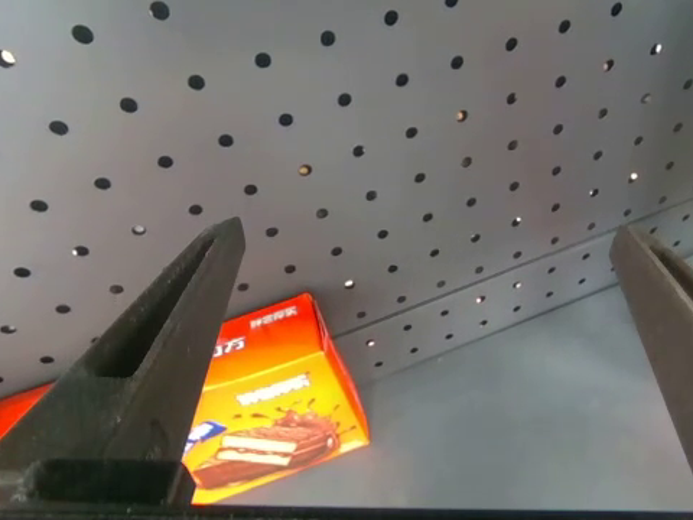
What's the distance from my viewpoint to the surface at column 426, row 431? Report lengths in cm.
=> 27.8 centimetres.
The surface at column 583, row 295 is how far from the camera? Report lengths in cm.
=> 31.5 centimetres.
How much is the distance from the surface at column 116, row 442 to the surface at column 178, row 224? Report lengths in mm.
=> 144 millimetres.
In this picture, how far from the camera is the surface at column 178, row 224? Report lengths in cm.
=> 20.6 centimetres.
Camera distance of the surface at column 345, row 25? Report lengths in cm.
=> 17.0 centimetres.
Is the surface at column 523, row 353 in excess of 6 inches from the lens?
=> Yes.
